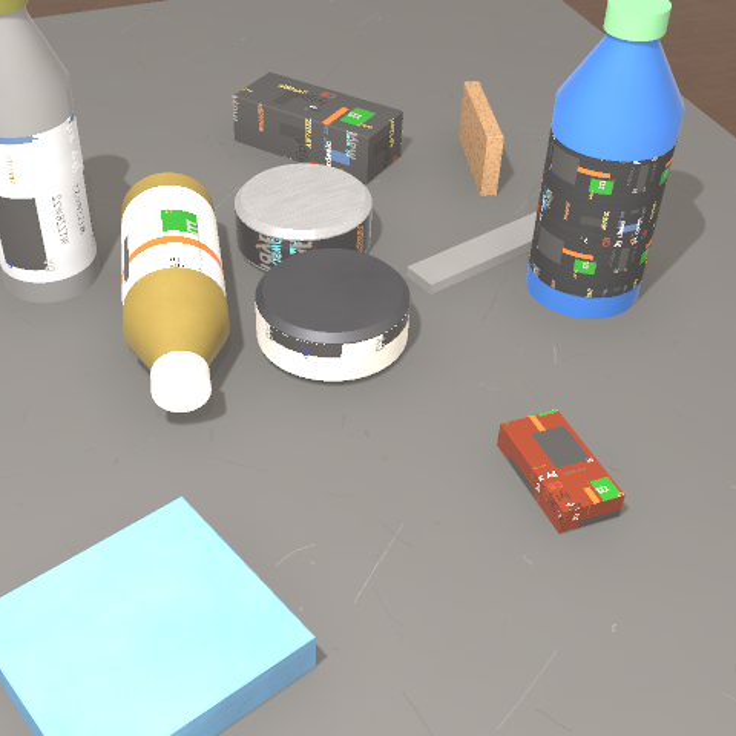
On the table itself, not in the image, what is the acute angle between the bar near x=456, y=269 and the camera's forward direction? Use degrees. 51 deg
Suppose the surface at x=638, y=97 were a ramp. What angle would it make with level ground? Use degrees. 60 deg
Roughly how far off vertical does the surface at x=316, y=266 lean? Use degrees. 90 deg
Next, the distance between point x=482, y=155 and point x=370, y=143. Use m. 0.074 meters
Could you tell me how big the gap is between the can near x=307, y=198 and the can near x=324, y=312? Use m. 0.012 meters
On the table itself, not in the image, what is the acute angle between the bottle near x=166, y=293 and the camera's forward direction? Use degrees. 12 deg
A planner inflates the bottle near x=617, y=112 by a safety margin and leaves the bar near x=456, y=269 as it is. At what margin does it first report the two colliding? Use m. 0.012 meters
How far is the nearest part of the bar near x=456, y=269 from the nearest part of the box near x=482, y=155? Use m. 0.037 meters
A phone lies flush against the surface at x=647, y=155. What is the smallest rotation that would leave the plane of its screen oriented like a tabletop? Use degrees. 90 deg
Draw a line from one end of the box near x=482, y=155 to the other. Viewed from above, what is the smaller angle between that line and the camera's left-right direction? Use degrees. 83 deg
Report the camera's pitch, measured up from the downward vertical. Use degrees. 49 deg
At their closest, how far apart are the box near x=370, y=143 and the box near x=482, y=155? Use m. 0.046 meters
